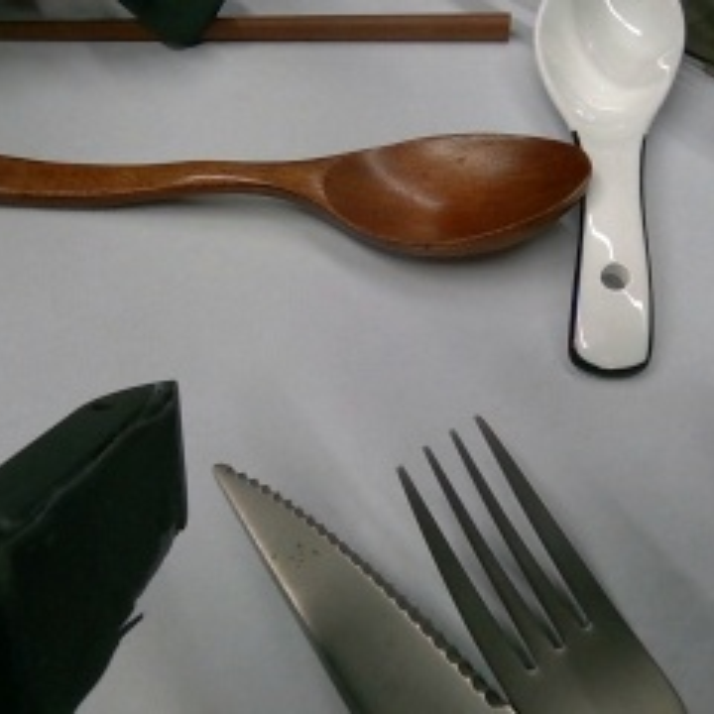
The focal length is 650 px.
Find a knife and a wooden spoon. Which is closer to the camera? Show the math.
Knife: pixel (397, 667), depth ≈ 10.6 cm
Wooden spoon: pixel (441, 197), depth ≈ 15.5 cm
Depths: 10.6 < 15.5
Answer: knife
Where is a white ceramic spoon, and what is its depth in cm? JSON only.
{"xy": [608, 40], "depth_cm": 18.9}
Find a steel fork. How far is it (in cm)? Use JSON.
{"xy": [581, 667], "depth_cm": 10.5}
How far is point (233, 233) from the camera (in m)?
0.172
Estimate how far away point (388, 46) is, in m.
0.216
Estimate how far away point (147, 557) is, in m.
0.073
